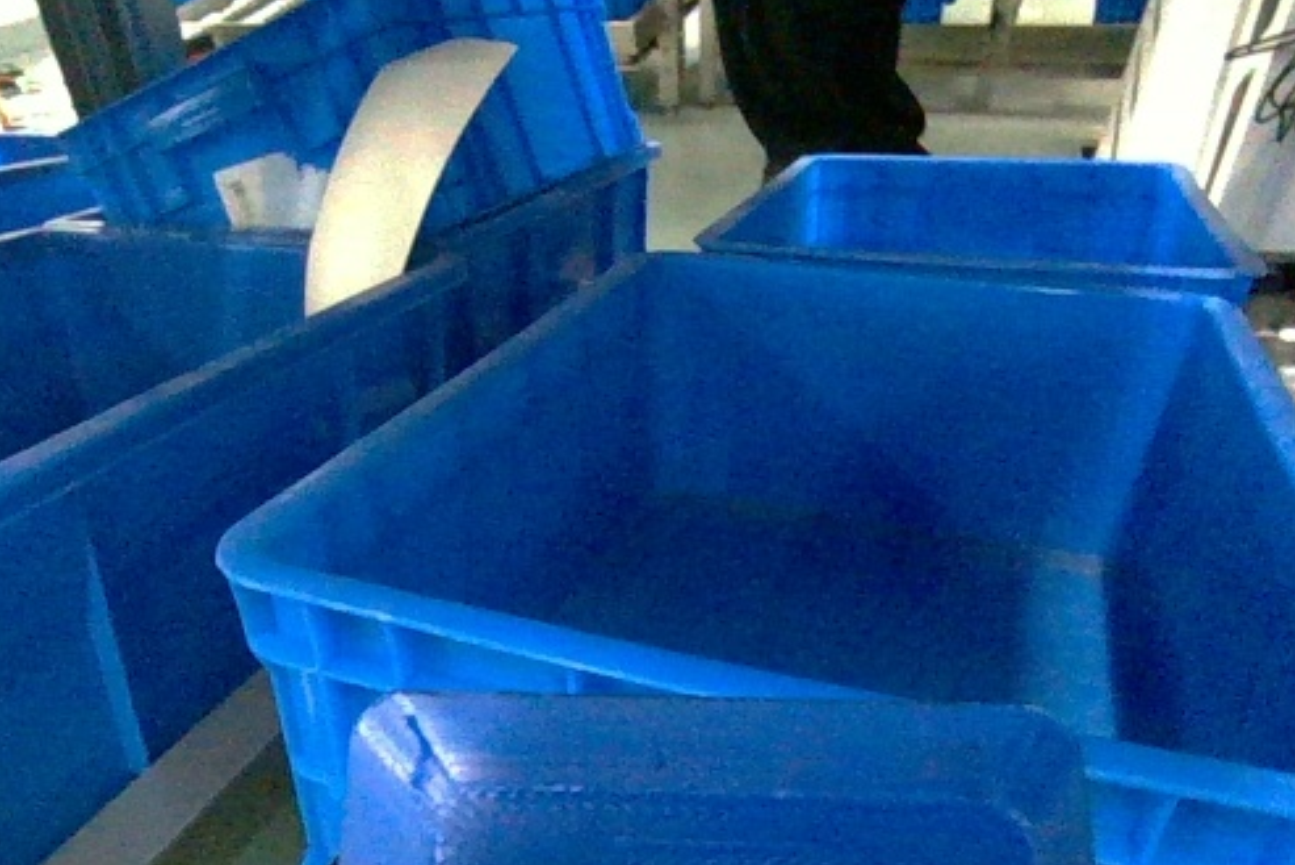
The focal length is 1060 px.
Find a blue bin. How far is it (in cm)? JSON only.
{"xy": [1046, 222], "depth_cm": 93.4}
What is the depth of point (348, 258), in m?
0.644
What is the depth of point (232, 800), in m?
0.445
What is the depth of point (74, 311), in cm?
77.7
